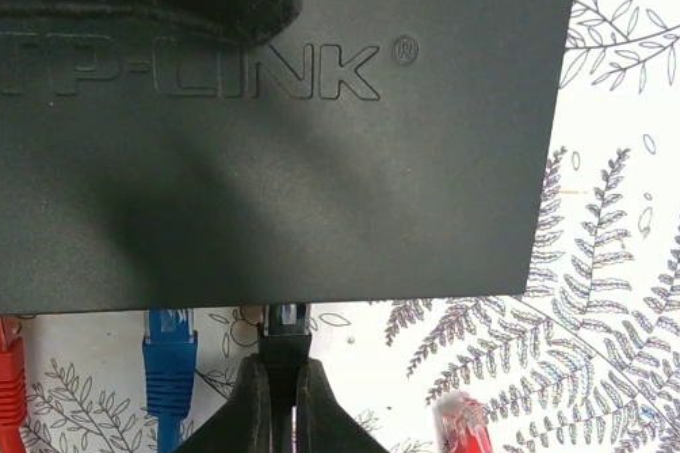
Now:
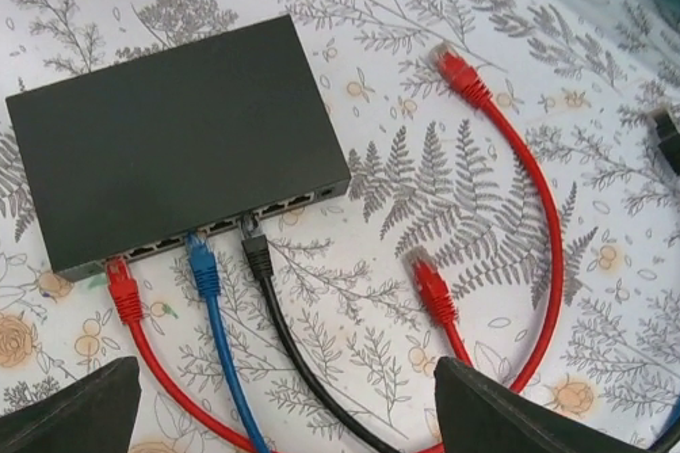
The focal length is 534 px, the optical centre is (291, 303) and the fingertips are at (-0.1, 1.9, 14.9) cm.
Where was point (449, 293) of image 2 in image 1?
out of view
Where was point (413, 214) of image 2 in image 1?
[474, 334]
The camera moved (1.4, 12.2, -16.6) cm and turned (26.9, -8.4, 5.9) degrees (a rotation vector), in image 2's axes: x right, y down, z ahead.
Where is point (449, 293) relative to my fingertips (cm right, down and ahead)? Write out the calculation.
Same point in image 1: out of view, so can't triangulate
Depth by eye ≈ 29.1 cm
Right of the camera = (x - centre x) * depth / focal length = (449 - 291) * 29.1 / 534 = 8.6 cm
Down from the camera = (y - centre y) * depth / focal length = (293 - 303) * 29.1 / 534 = -0.5 cm
From the fingertips = (right, down, depth) - fingertips = (8.6, -0.5, 29.1) - (-0.1, 1.9, 14.9) = (8.7, -2.4, 14.2) cm
Is that point where the fingertips would close? no
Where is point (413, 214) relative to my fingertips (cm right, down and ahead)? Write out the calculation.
Same point in image 1: (474, 334)
Lens distortion: small
With the camera's turn undone = (474, 334) rotated by (-26.9, 8.4, -5.9) degrees = (622, 597)
Parallax in y = 597 - 214 = 383 px
Pixels from centre = 597 - 303 = 294 px
Depth = (focal length * move down - pixels from centre * move ahead) / parallax = (534 * 12.2 - 294 * (-16.6)) / 383 = (6514.8 - (-4880.4)) / 383 = 11395.2 / 383 = 29.8 cm
Right of the camera = (x - centre x) * depth / focal length = (413 - 291) * 29.8 / 534 = 6.8 cm
Down from the camera = (y - centre y) * depth / focal length = (214 - 303) * 29.8 / 534 = -5.0 cm
From the fingertips = (right, down, depth) - fingertips = (6.8, -5.0, 29.8) - (-0.1, 1.9, 14.9) = (6.9, -6.9, 14.9) cm
Is that point where the fingertips would close? no
